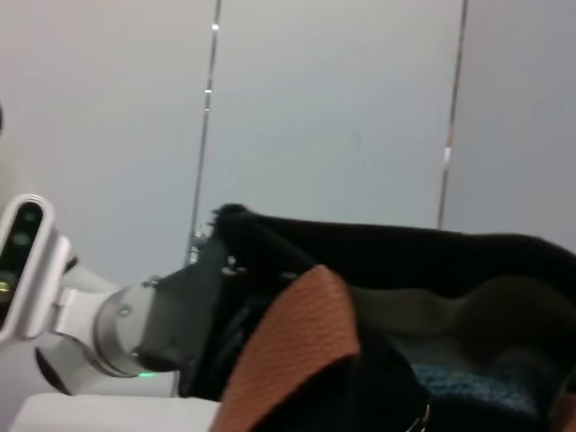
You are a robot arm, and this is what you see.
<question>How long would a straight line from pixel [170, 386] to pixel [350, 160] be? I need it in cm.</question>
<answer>approx. 42.7cm</answer>
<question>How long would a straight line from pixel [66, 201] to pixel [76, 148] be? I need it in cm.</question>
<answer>approx. 7.4cm</answer>
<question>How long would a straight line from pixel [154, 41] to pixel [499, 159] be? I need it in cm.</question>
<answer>approx. 51.7cm</answer>
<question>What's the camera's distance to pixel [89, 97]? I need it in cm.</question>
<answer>approx. 74.9cm</answer>
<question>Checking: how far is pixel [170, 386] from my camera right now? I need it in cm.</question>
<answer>approx. 77.9cm</answer>
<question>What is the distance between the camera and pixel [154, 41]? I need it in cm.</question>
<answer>approx. 76.6cm</answer>
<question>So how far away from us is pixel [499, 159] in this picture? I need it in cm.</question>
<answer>approx. 79.2cm</answer>
